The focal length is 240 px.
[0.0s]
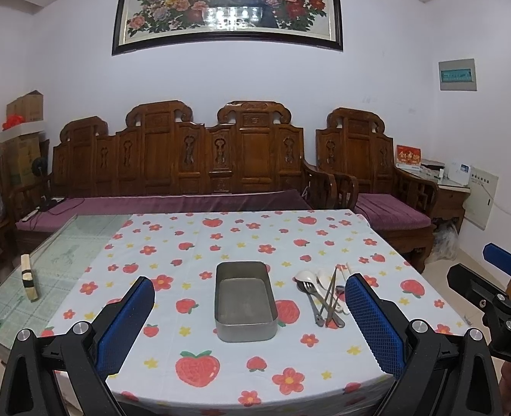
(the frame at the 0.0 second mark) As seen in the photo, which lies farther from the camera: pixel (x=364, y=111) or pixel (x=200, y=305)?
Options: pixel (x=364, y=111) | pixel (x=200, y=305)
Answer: pixel (x=364, y=111)
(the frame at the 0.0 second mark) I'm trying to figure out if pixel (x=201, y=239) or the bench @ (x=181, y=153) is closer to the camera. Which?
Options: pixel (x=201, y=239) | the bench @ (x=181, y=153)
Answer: pixel (x=201, y=239)
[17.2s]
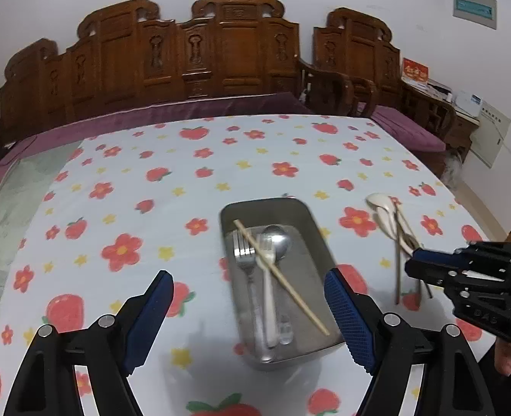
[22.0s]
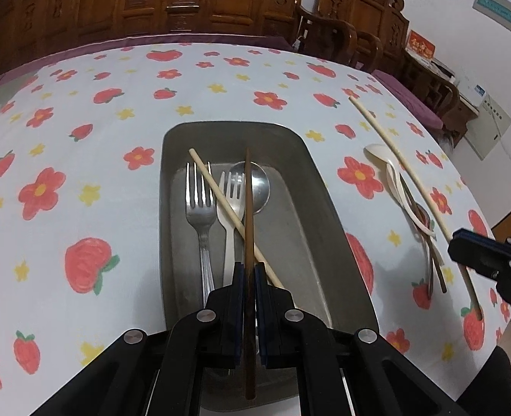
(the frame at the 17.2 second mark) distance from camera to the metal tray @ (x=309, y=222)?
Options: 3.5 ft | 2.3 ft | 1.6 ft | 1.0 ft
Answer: 1.0 ft
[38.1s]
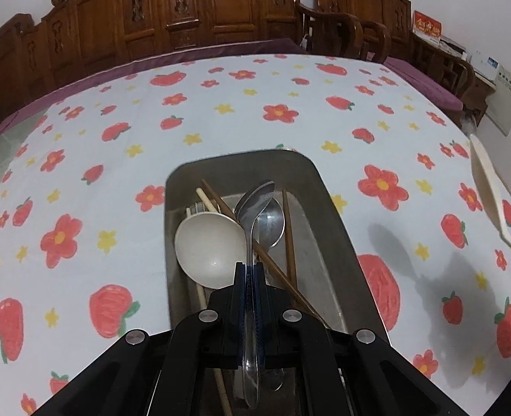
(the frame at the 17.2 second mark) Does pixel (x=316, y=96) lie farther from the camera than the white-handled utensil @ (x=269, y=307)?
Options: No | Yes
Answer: Yes
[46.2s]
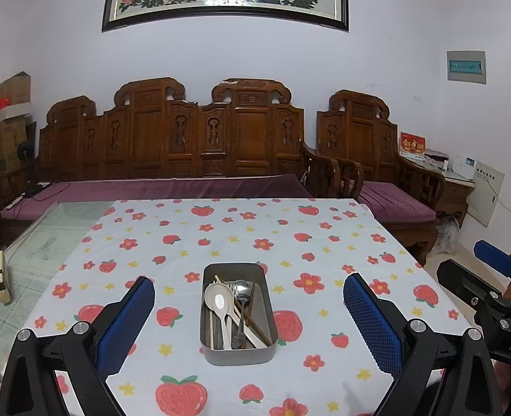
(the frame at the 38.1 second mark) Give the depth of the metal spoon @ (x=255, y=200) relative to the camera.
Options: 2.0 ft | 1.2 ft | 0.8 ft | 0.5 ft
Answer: 0.5 ft
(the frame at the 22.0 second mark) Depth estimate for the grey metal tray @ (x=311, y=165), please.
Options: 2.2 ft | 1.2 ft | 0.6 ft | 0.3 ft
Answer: 0.6 ft
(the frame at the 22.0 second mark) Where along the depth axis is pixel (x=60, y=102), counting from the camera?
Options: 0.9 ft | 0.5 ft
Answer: 0.9 ft
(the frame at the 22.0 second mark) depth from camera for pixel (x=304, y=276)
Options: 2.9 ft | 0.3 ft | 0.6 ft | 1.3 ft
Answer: 0.6 ft
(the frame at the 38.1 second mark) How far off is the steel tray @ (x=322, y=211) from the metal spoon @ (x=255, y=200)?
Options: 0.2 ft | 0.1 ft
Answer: 0.2 ft
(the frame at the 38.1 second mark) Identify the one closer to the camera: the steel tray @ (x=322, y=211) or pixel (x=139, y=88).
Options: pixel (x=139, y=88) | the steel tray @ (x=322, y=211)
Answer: the steel tray @ (x=322, y=211)
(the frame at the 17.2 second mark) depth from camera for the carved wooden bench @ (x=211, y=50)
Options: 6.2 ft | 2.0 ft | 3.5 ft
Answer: 3.5 ft
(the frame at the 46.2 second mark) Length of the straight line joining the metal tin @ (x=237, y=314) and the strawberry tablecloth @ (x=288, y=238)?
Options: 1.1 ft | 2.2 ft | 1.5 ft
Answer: 1.1 ft
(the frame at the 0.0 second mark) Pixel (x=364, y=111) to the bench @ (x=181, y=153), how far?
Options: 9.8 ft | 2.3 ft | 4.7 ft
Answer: 4.7 ft
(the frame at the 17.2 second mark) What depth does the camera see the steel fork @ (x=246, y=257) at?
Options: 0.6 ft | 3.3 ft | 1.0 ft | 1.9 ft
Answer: 1.0 ft
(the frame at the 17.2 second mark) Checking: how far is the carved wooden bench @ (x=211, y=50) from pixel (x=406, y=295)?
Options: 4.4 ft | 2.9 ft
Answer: 4.4 ft
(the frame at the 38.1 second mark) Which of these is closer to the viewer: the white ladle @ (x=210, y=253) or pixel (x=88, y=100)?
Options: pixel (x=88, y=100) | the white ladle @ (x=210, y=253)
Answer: the white ladle @ (x=210, y=253)
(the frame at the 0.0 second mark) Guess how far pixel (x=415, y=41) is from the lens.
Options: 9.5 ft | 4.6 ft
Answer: 4.6 ft
